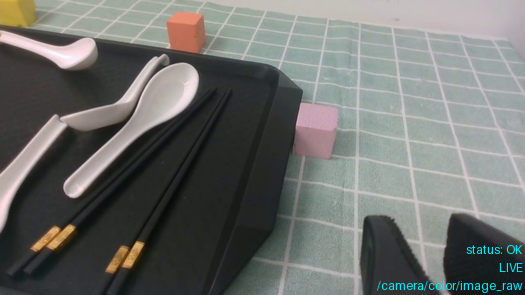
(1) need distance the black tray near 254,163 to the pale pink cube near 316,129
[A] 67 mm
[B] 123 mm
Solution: [A] 67 mm
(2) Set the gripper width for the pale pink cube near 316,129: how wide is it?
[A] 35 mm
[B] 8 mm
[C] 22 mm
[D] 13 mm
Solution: [A] 35 mm
